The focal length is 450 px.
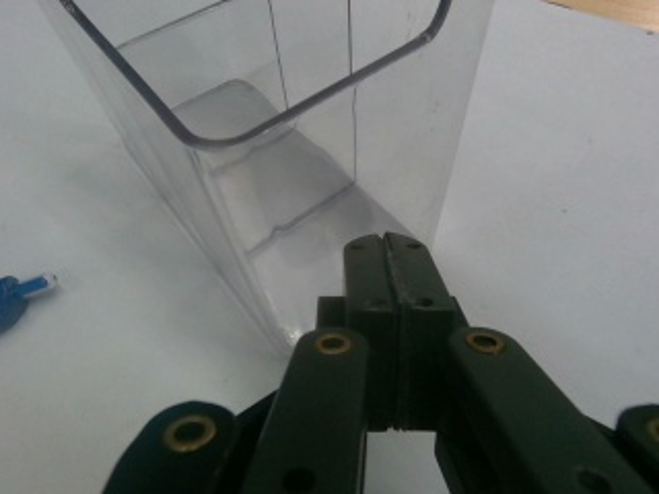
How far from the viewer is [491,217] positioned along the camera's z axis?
0.16 m

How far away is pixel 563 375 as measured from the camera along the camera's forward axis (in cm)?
12.5

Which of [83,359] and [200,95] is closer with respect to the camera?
[83,359]

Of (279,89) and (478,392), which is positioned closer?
(478,392)

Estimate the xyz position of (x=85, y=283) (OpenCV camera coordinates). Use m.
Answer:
(-0.082, 0.012, 0.152)

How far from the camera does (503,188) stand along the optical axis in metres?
0.16

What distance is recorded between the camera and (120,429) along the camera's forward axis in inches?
4.93

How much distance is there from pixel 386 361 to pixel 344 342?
0.036 ft

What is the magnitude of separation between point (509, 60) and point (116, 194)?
0.18 m

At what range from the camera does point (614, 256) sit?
0.14 metres

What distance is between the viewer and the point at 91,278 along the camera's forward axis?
153 millimetres

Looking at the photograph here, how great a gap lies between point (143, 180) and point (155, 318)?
0.06 metres

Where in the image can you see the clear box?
(318,155)

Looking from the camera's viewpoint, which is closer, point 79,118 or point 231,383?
point 231,383

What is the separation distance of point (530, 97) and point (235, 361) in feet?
0.52

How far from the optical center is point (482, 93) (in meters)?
0.19

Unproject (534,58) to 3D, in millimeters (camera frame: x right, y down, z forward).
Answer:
(94, -86, 202)

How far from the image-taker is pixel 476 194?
0.529 feet
